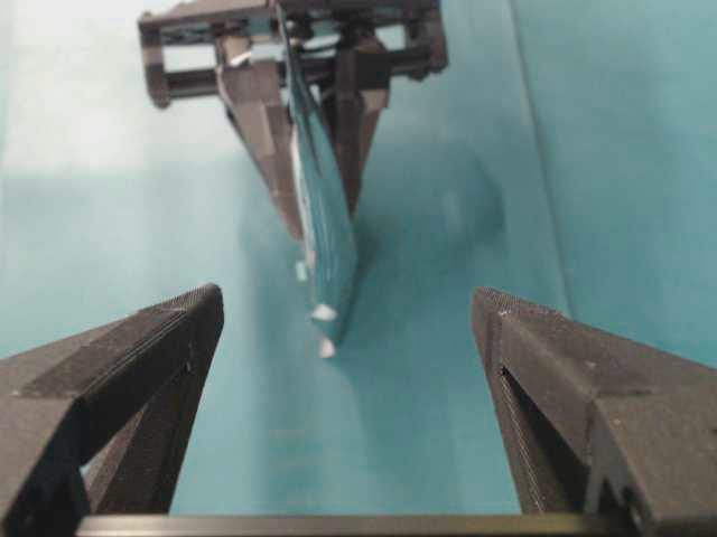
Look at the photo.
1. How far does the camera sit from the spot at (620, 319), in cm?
Depth: 42.8 cm.
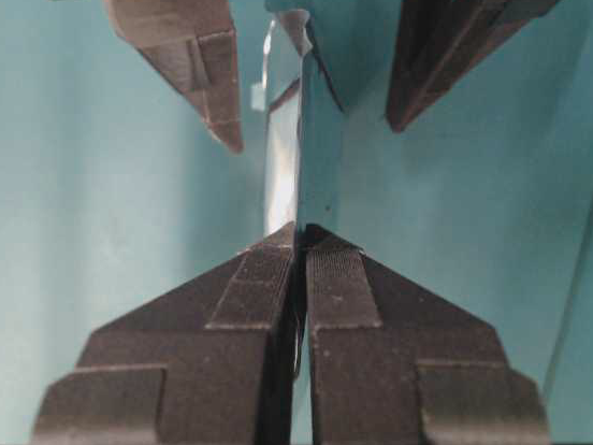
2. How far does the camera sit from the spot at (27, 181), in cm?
Depth: 31.4 cm.
